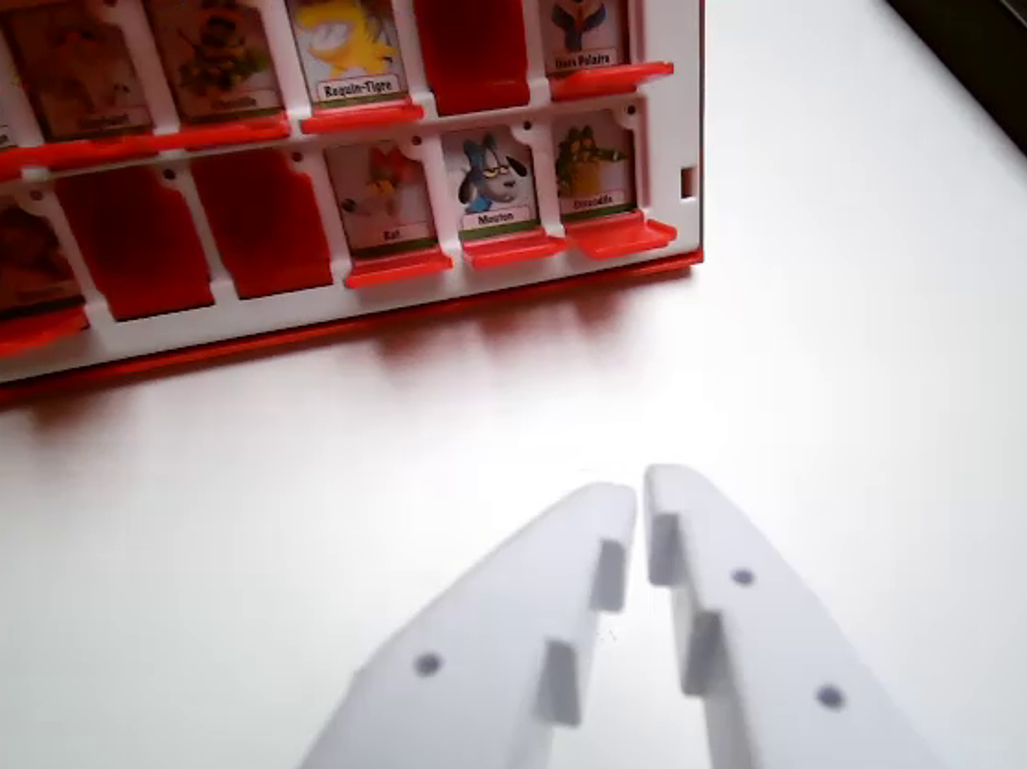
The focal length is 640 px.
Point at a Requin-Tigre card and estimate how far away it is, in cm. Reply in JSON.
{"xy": [348, 52], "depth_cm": 16.5}
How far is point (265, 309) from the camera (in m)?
0.181
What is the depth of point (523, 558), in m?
0.079
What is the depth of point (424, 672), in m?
0.065
